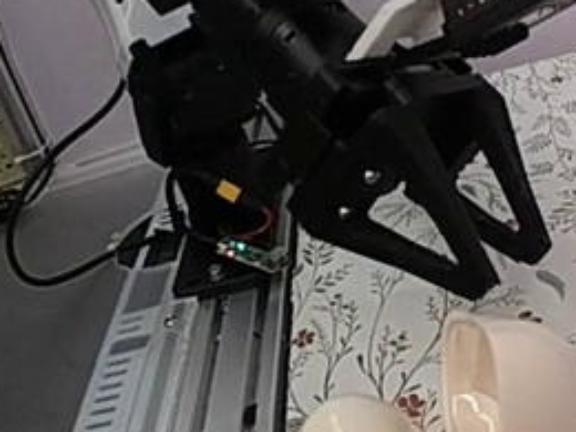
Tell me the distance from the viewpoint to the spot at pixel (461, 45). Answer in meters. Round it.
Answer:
About 0.28 meters.
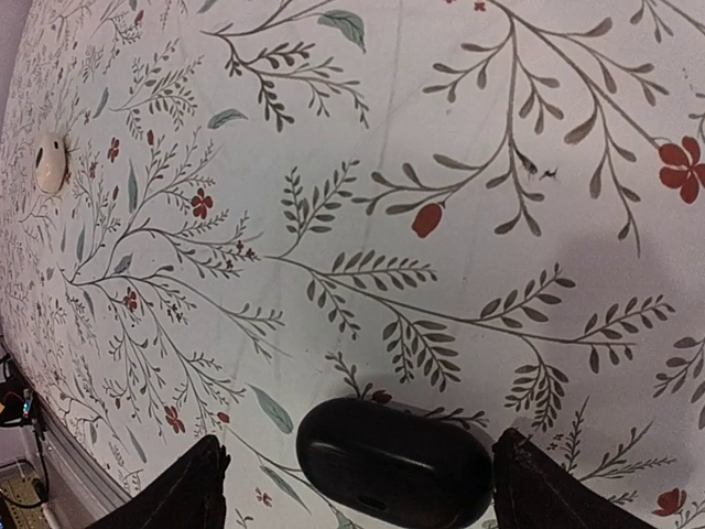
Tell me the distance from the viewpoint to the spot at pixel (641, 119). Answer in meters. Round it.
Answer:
About 0.08 meters.
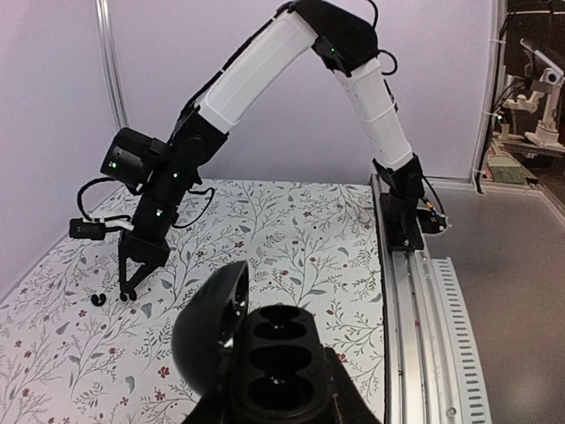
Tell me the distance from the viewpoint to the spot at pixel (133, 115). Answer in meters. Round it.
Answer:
About 0.82 meters.
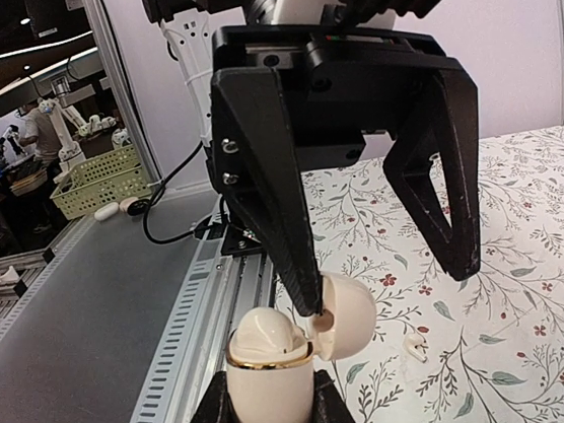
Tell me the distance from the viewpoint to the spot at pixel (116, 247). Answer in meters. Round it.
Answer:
About 0.61 meters.
